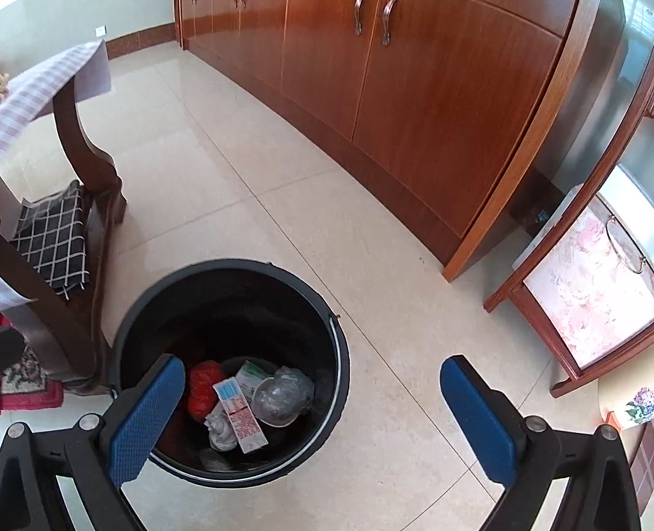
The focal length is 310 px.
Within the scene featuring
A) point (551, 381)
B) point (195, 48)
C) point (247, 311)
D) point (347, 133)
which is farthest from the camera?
point (195, 48)

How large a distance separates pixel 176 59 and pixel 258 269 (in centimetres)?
201.1

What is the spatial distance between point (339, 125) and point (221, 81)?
0.870 m

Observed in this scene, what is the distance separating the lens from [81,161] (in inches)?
19.16

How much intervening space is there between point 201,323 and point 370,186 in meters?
0.581

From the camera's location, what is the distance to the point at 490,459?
0.065 m

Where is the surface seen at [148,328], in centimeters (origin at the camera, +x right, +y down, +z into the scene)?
(-20.5, 7.2, 30.4)

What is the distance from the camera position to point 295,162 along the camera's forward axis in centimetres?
86.1

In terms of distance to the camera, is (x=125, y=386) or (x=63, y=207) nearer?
(x=125, y=386)

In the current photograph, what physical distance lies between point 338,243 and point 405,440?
44.3 centimetres

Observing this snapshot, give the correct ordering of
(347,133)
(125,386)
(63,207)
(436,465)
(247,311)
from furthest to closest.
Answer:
(347,133), (63,207), (436,465), (247,311), (125,386)

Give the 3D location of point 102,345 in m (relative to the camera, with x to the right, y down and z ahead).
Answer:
(-0.383, 0.138, 0.406)

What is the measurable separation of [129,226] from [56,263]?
0.245 meters

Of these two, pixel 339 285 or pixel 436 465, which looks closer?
pixel 436 465

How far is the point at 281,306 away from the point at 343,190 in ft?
1.704

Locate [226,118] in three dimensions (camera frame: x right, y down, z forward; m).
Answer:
(-0.367, -0.547, 0.993)

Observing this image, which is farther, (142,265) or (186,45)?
(186,45)

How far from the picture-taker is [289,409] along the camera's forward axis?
1.204 ft

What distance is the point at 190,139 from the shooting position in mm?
894

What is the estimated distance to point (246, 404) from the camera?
383 millimetres

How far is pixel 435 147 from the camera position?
556mm

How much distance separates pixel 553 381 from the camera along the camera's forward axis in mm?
545

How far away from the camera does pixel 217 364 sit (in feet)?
1.491
